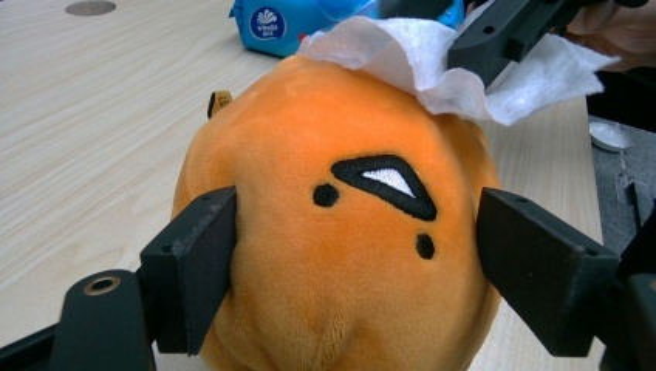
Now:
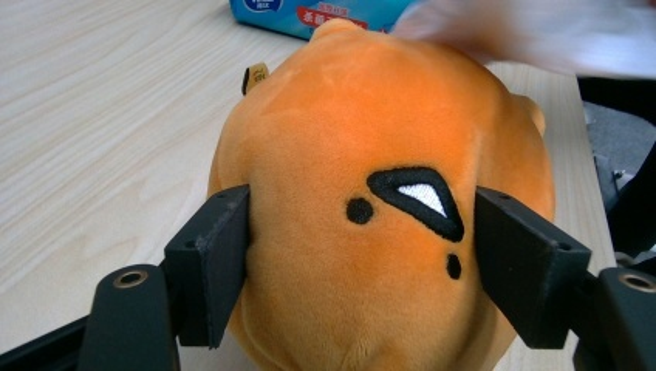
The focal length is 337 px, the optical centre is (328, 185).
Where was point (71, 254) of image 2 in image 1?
[63, 260]
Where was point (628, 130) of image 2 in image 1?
out of view
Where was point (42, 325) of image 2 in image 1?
[26, 325]
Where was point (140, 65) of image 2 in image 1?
[151, 89]
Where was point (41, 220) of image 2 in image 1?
[41, 228]
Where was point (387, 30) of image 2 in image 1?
hidden
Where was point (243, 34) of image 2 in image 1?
[250, 60]
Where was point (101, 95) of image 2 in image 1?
[112, 115]
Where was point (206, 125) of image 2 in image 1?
hidden
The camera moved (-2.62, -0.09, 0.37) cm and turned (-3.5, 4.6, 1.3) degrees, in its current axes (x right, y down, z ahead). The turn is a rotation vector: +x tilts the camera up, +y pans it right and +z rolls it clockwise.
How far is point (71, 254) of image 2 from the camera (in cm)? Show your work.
In image 1: (63, 260)
Lens distortion: small
Without the rotation = (63, 260) rotated by (3.5, -4.6, -1.3) degrees = (22, 250)
Parallax in x = 22 - 71 = -49 px
Pixels from centre = 22 - 328 = -306 px
Depth = (focal length * move right - pixels from centre * move ahead) / parallax = (337 * (-2.62) - (-306) * 0.37) / (-49) = (-882.94 - (-113.22)) / (-49) = -769.72 / (-49) = 15.7 cm
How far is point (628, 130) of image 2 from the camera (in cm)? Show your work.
In image 1: out of view, so can't triangulate
Depth by eye ~ 146.9 cm
